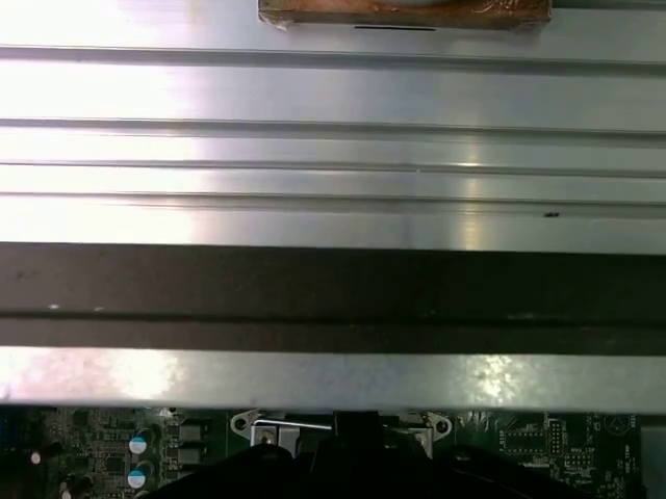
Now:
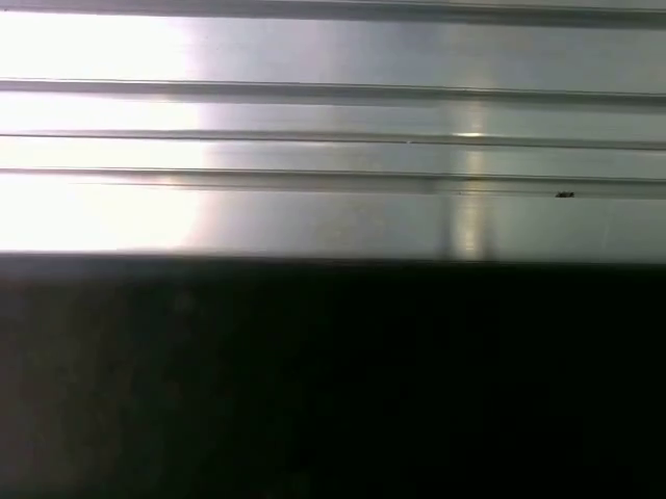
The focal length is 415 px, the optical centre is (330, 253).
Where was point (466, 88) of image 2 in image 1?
[466, 126]
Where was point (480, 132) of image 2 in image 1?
[480, 162]
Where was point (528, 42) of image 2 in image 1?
[517, 87]
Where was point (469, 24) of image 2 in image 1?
[468, 73]
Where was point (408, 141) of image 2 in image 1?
[417, 171]
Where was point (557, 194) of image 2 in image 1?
[545, 214]
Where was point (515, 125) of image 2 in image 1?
[508, 156]
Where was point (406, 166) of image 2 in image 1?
[416, 192]
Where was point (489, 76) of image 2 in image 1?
[485, 116]
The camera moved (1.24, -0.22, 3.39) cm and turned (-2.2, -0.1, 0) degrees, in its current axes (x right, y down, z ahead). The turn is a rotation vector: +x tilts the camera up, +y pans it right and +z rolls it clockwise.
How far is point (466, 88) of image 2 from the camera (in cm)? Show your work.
In image 1: (466, 126)
Lens distortion: small
Without the rotation = (466, 126) rotated by (2.2, 0.1, 0) degrees = (469, 108)
Disparity in y = 108 - 88 = 20 px
Pixels from centre = 108 - 253 = -145 px
Depth = (focal length * move down - pixels from centre * move ahead) / disparity = (415 * (-0.22) - (-145) * 3.39) / 20 = (-91.3 - (-491.55)) / 20 = 400.25 / 20 = 20.0 cm
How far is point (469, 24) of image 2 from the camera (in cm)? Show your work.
In image 1: (468, 73)
Lens distortion: small
Without the rotation = (468, 73) rotated by (2.2, 0.1, 0) degrees = (471, 54)
Disparity in y = 54 - 24 = 30 px
Pixels from centre = 54 - 253 = -199 px
Depth = (focal length * move down - pixels from centre * move ahead) / disparity = (415 * (-0.22) - (-199) * 3.39) / 30 = (-91.3 - (-674.61)) / 30 = 583.31 / 30 = 19.4 cm
